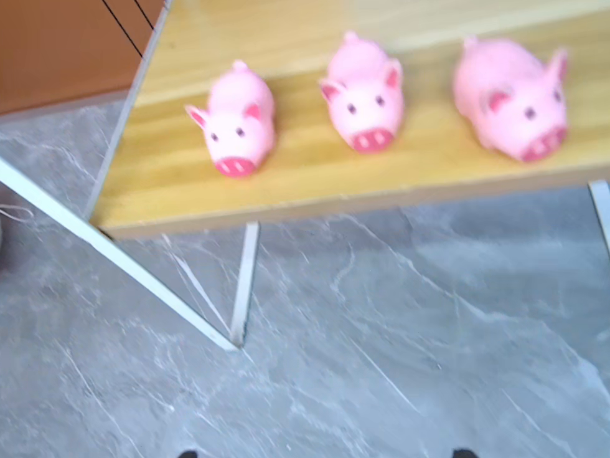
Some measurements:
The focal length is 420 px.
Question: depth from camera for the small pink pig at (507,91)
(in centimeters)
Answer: 14 centimeters.

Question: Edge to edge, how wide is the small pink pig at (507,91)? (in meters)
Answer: 0.04 meters.

